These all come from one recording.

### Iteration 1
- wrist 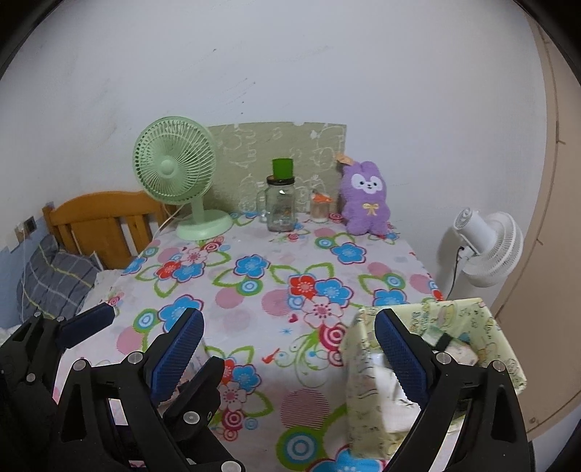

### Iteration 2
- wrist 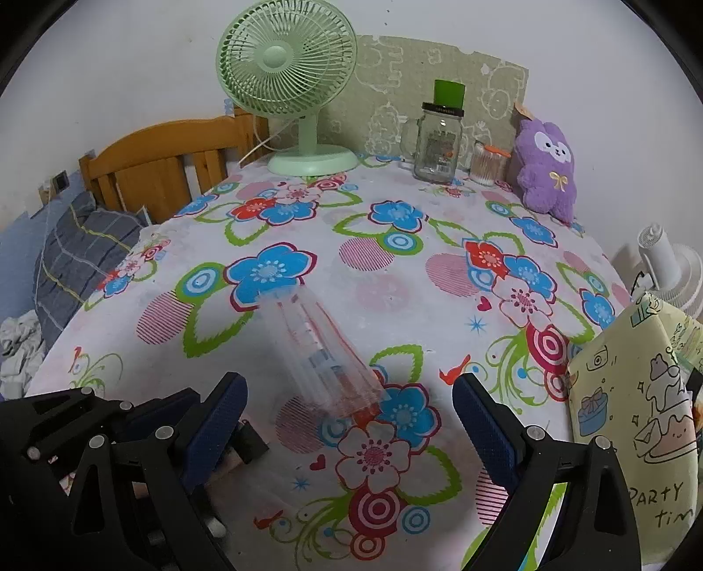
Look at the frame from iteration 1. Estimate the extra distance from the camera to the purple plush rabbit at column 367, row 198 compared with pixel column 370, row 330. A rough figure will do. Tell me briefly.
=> It's 31 cm farther away.
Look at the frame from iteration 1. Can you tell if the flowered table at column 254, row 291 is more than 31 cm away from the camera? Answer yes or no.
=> yes
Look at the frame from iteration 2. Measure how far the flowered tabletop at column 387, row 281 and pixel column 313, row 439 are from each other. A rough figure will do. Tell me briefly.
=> It comes to 14 cm.
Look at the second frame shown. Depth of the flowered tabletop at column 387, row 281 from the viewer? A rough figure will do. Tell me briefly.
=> Somewhere near 23 cm.
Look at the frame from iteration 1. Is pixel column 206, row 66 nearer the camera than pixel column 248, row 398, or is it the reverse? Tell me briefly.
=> Pixel column 248, row 398 sits closer.
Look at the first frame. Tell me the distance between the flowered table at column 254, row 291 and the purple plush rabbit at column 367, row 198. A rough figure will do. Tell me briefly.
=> The distance is about 37 cm.
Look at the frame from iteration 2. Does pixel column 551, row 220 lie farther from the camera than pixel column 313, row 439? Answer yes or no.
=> yes
